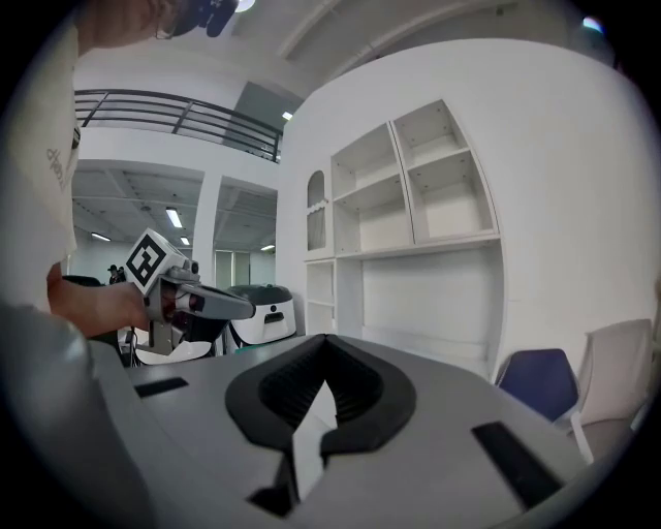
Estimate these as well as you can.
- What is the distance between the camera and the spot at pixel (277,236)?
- 2.03 m
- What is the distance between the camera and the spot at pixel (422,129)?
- 0.61 m
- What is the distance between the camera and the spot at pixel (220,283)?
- 5.67 m
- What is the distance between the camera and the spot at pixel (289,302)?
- 1.30 m
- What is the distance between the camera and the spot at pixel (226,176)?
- 1.65 m
